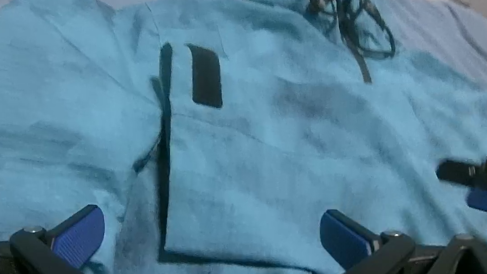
Q1. How much is the width of the dark pocket strip? Reply in plain English.
A1. About 1.1 inches across.

